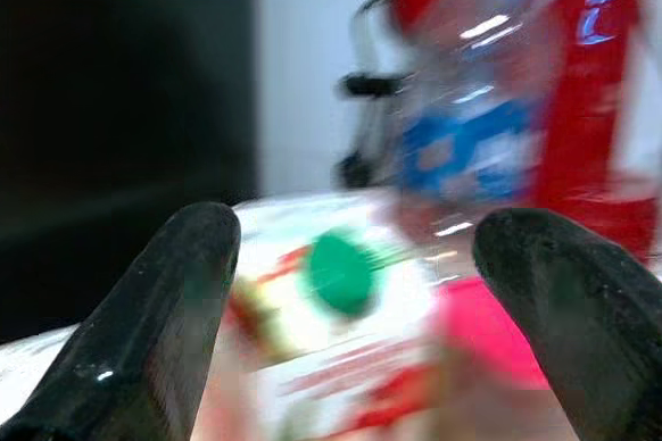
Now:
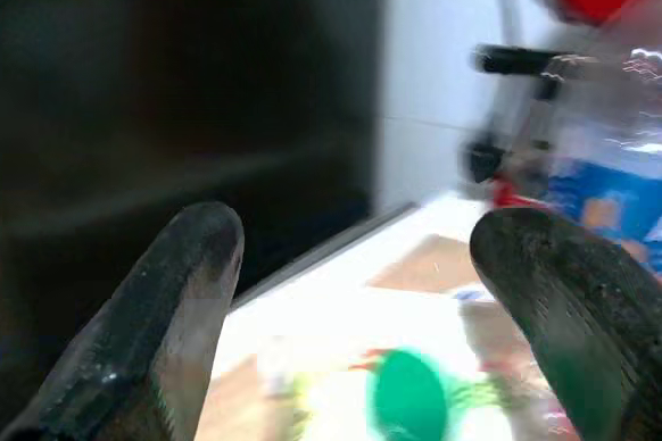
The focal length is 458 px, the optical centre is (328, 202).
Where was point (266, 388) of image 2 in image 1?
hidden
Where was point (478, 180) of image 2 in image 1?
[353, 189]
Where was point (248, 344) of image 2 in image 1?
hidden
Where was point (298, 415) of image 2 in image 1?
hidden
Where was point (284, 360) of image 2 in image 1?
hidden
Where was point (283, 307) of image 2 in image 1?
hidden
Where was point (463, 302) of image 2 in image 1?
hidden
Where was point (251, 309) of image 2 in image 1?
hidden
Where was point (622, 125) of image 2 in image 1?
[437, 92]
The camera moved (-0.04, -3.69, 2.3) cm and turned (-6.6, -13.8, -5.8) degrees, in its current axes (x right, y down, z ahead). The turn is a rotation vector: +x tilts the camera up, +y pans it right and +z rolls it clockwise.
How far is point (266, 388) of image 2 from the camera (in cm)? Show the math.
Same point in image 1: hidden, so can't triangulate
Depth by eye ≈ 22.1 cm
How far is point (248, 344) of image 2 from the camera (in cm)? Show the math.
Same point in image 1: hidden, so can't triangulate
Depth by eye ≈ 25.1 cm
